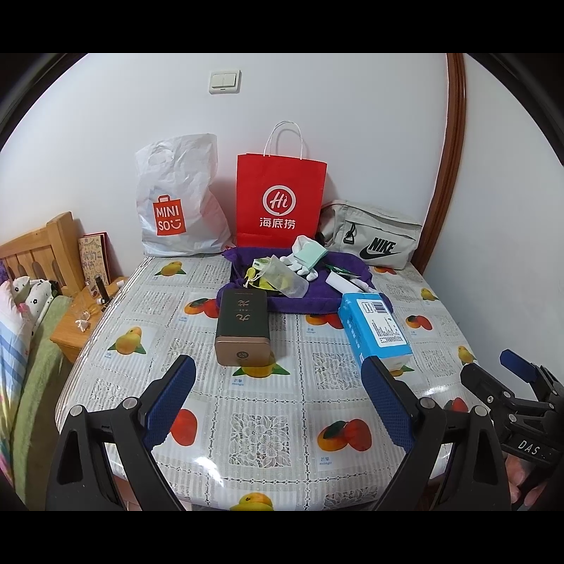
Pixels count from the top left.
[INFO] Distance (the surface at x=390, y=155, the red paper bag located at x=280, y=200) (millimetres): 433
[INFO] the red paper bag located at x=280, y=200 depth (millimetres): 525
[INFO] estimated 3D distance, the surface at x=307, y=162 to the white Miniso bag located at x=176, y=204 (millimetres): 334
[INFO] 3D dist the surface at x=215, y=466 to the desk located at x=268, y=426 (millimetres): 92
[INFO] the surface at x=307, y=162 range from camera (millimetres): 462
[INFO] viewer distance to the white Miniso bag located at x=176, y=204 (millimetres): 430
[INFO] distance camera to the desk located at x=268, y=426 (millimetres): 257
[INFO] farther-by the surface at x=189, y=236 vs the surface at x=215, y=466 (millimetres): 293
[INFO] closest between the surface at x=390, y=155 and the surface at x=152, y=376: surface at x=152, y=376
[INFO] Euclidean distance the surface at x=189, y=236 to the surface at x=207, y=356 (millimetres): 317
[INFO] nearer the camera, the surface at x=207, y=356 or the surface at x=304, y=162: surface at x=207, y=356
